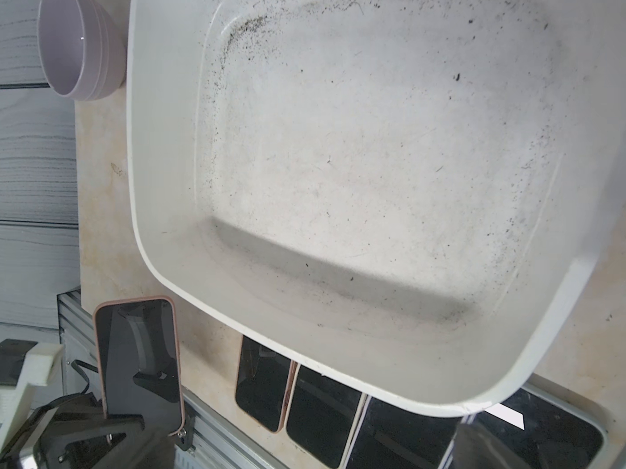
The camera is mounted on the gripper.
The camera depth at point x=423, y=131 is 0.23 meters.
The estimated distance from point x=2, y=262 to point x=570, y=408 is 0.82 meters.
The real-world distance between point x=423, y=131 and point x=286, y=7 is approximately 0.16 meters.
